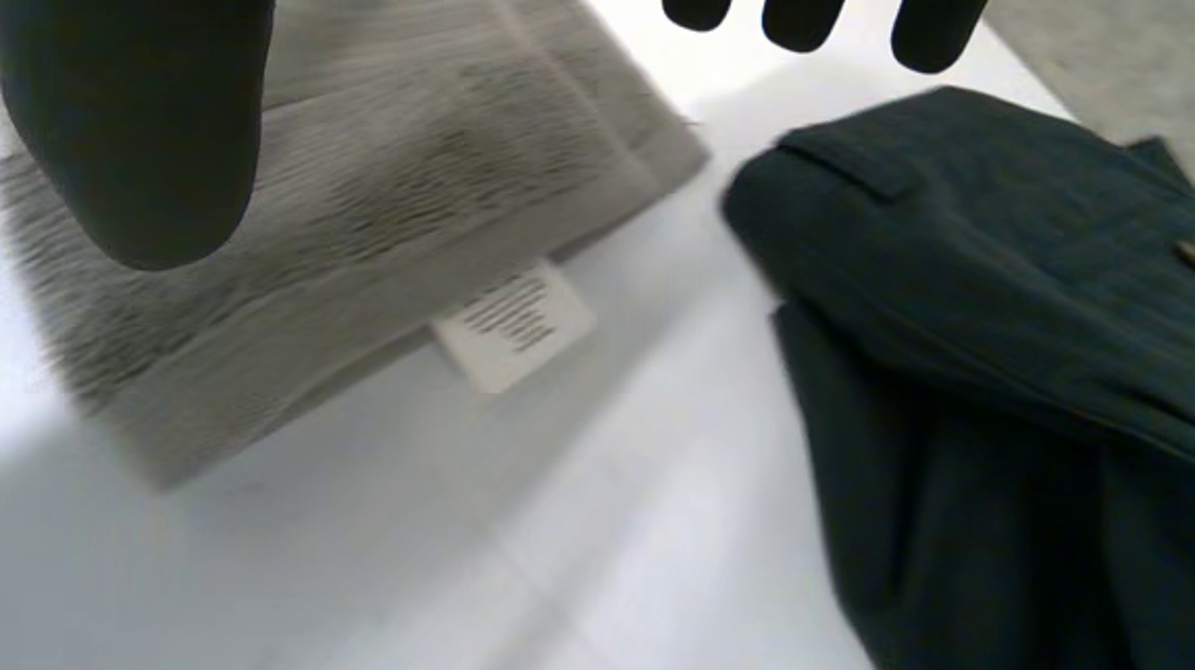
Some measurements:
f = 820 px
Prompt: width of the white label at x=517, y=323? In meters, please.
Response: 0.026m.

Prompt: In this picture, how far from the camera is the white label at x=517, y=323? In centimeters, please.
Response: 23.8cm.

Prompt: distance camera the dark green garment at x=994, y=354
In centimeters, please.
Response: 22.0cm.

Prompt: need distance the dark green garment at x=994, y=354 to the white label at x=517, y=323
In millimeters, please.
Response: 131mm.

